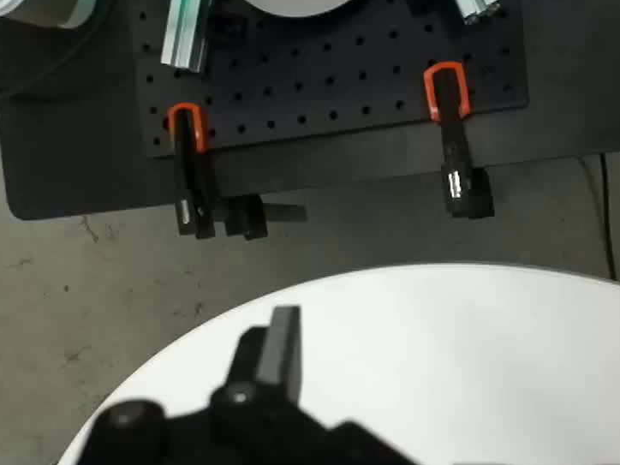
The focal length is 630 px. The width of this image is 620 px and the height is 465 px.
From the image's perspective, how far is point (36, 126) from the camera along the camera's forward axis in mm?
631

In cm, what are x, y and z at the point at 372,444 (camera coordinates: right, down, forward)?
(1.0, 3.2, 9.3)

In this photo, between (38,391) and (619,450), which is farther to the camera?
(38,391)

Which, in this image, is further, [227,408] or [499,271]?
[499,271]

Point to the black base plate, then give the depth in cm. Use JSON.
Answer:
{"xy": [335, 87], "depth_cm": 51.5}

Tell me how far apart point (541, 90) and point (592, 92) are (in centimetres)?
3.6

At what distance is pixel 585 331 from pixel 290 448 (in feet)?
1.325

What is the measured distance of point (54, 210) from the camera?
2.071 ft

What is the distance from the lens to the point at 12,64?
0.635 metres

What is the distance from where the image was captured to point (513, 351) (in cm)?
46.1

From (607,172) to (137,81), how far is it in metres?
0.875

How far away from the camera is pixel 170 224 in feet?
4.697

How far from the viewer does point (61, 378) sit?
5.100 ft

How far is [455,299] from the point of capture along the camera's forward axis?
47.3 cm

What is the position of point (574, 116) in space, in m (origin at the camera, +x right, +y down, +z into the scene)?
(0.199, -0.088, 0.464)

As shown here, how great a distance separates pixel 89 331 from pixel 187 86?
1106 mm

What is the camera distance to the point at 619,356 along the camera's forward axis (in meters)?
0.436

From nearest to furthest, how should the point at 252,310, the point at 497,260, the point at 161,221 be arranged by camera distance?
the point at 252,310, the point at 497,260, the point at 161,221
